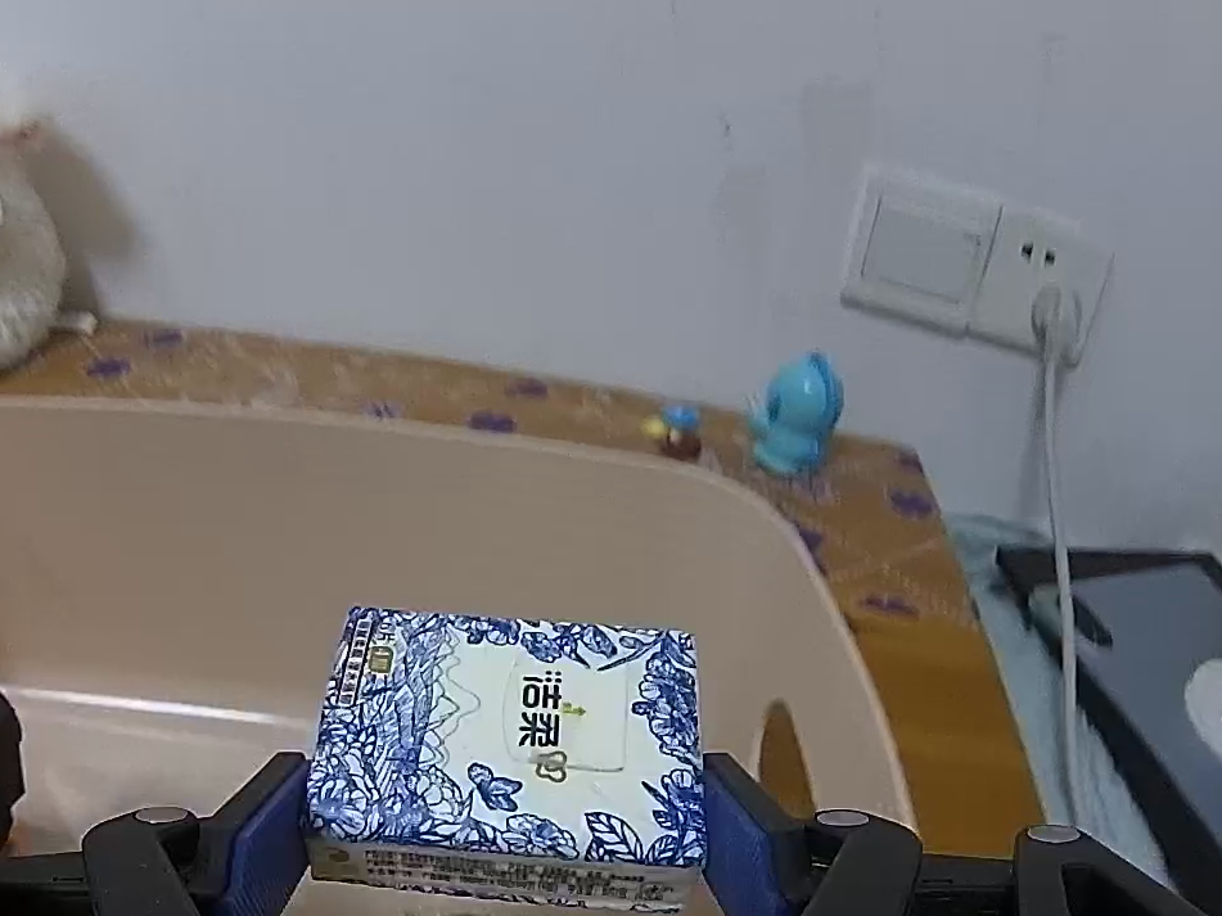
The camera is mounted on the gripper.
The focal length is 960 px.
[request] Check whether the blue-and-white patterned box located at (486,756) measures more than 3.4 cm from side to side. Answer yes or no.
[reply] yes
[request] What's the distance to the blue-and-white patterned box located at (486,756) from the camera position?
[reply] 13.4 cm
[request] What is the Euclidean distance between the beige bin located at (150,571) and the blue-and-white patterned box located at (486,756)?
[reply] 20.2 cm
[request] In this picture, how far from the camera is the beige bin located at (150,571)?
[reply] 29.9 cm
